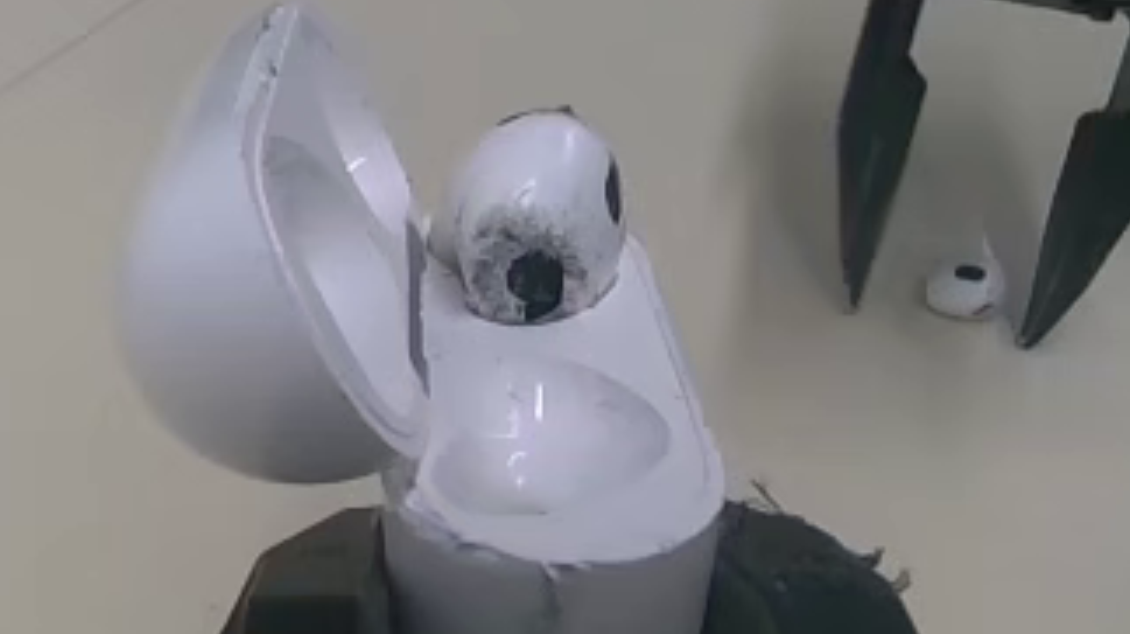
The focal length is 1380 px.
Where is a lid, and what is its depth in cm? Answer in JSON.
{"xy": [271, 250], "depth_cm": 7.5}
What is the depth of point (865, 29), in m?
0.288
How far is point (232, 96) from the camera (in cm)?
8.0
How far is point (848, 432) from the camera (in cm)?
27.2
